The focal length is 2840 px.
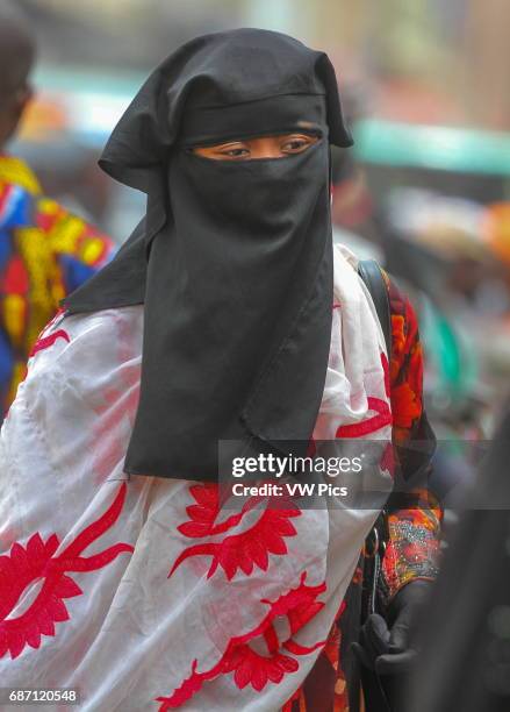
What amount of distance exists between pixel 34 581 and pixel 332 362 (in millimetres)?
632

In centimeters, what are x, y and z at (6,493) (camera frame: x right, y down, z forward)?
(-44, 24, 497)

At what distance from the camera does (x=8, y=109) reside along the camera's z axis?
7758mm

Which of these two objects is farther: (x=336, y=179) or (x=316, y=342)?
(x=336, y=179)

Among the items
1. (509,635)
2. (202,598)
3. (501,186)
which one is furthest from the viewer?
(501,186)

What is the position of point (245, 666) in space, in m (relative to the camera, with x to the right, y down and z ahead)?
(-0.02, 0.51, 4.66)

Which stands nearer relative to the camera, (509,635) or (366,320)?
(509,635)

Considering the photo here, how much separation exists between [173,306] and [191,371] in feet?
0.41

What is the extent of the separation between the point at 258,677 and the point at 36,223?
278cm

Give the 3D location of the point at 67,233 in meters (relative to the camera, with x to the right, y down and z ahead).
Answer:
(-0.47, -0.31, 7.20)

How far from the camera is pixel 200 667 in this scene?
4.65 m

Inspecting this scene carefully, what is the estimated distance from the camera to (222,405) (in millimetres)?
4703

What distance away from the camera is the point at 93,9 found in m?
24.4

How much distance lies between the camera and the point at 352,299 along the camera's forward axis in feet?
16.2

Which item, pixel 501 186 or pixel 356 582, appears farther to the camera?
pixel 501 186

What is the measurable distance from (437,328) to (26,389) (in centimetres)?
585

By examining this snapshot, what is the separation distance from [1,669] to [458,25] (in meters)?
20.7

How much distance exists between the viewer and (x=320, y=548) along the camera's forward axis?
4.66 meters

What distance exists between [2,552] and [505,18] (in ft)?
66.4

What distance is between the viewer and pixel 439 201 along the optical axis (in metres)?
18.8

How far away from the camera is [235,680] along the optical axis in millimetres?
4648

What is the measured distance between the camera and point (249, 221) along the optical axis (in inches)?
195

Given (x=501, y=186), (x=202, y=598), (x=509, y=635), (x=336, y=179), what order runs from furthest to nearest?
1. (x=501, y=186)
2. (x=336, y=179)
3. (x=202, y=598)
4. (x=509, y=635)
